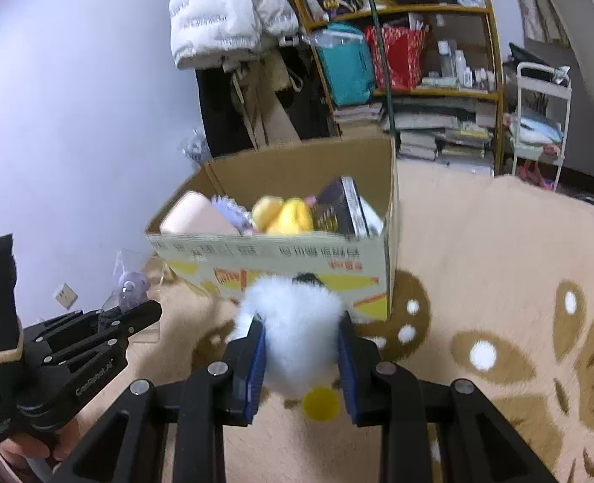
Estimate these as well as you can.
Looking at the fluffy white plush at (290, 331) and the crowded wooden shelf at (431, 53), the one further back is the crowded wooden shelf.
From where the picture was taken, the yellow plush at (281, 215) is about 21.2cm away.
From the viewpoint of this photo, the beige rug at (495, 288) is 20.7cm away.
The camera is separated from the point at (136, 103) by 88.2cm.
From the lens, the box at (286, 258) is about 19.6cm away.
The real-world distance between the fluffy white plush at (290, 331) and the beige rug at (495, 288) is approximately 22.7cm.
